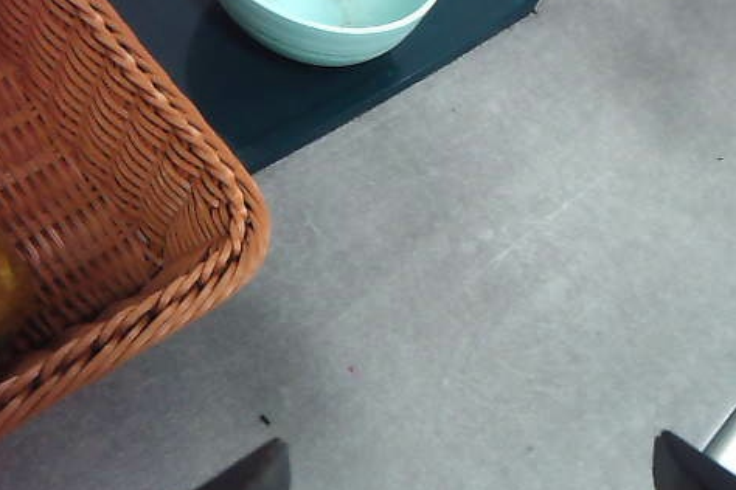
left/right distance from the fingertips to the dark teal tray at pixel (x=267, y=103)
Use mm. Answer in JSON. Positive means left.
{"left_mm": 104}
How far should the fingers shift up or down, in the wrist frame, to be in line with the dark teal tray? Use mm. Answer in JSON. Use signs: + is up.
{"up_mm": 33}
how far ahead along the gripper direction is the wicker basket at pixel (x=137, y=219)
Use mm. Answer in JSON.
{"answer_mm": 181}
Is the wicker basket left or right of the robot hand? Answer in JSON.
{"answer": "left"}
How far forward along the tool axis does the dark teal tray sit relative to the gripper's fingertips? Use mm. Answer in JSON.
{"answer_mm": 255}
